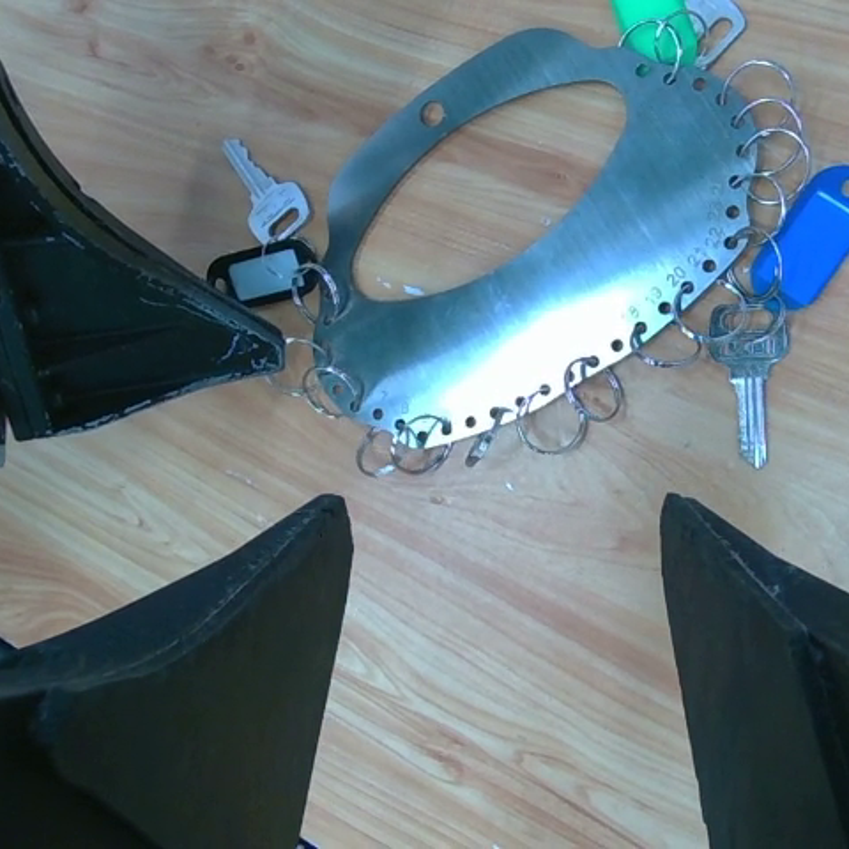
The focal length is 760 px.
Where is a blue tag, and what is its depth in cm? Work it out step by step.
Position in the image: (833, 211)
Edges: (787, 214), (846, 256)
Span in pixels = √((846 − 787)² + (256 − 214)²) = 72 px
Physical span ≈ 2.2 cm
Depth = focal length × physical span ÷ span in pixels = 760 × 2.2 ÷ 72 = 23.2 cm
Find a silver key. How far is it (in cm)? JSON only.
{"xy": [276, 195], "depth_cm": 29.1}
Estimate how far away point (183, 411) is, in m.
0.307
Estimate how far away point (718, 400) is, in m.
0.246
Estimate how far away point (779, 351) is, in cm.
23.9
